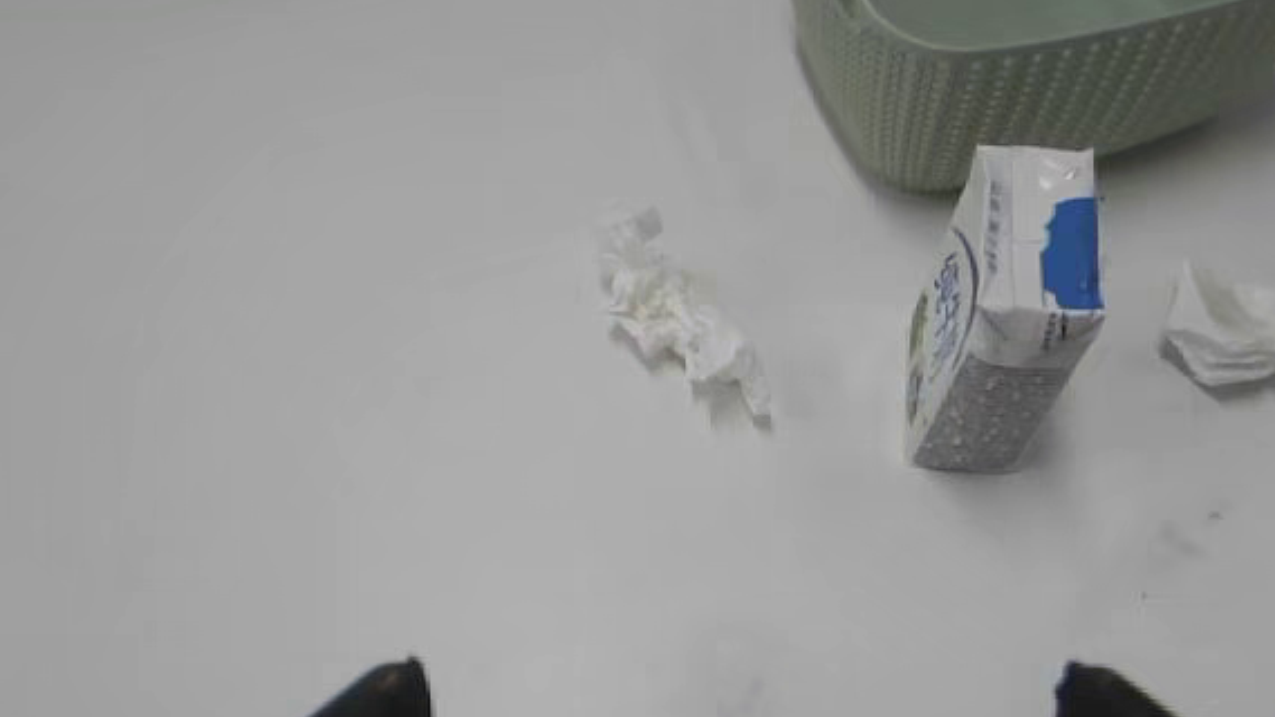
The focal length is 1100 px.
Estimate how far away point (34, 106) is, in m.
0.488
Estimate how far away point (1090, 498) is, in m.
0.411
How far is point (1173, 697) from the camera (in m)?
0.377
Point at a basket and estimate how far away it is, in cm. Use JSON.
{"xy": [944, 52], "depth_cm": 38.7}
